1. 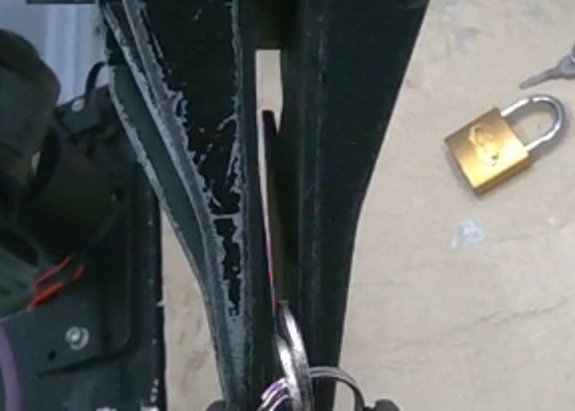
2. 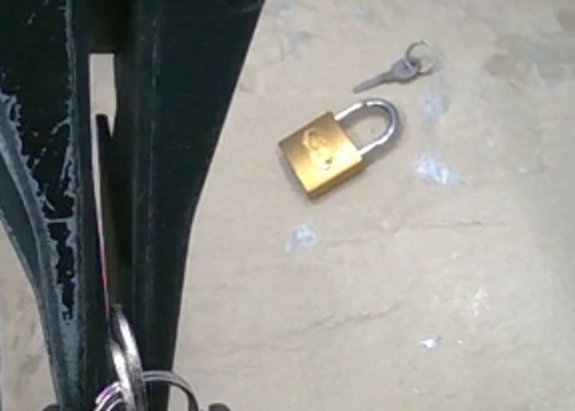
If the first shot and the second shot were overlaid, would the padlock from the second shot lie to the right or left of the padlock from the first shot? Left.
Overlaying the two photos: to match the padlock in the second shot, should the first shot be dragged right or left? Left.
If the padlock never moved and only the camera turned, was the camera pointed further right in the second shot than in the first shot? Yes.
